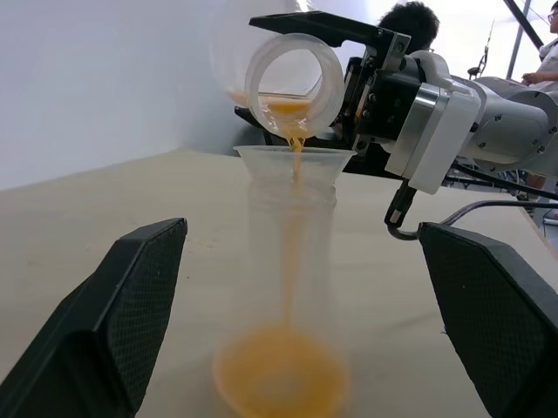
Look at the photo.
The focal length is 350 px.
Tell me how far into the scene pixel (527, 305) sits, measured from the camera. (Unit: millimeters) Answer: 61
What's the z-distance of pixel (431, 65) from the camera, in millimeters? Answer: 192
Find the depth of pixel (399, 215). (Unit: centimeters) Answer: 21.1
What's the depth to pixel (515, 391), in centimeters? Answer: 6.3
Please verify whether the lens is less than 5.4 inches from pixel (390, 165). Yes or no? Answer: no
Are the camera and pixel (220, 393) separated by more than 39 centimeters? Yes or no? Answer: no
